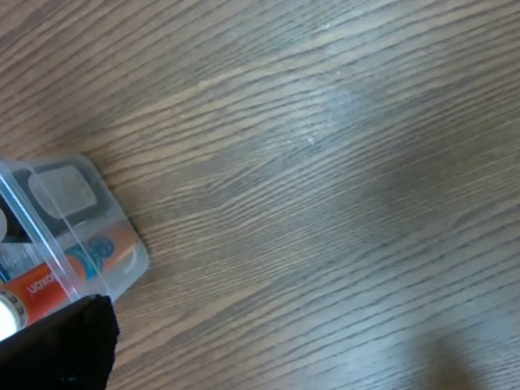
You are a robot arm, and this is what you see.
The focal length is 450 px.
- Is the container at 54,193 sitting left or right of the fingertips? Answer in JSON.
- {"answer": "left"}
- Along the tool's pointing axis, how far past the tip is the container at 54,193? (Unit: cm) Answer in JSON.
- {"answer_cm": 19.1}
